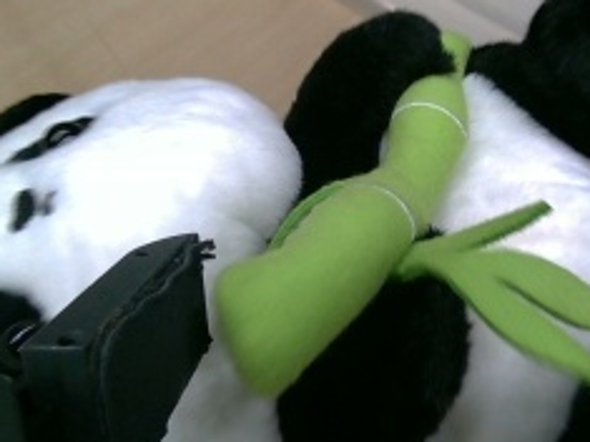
Q1. Does point <119, 21> sit beyond the 6.4 in mark from the camera?
A1. yep

Q2. Let me know the depth of point <79, 13>.
A2. Maybe 12.7 in.

Q3. Measure how far point <94, 81> and point <59, 11> are from each other.
A3. That's roughly 2.3 in.

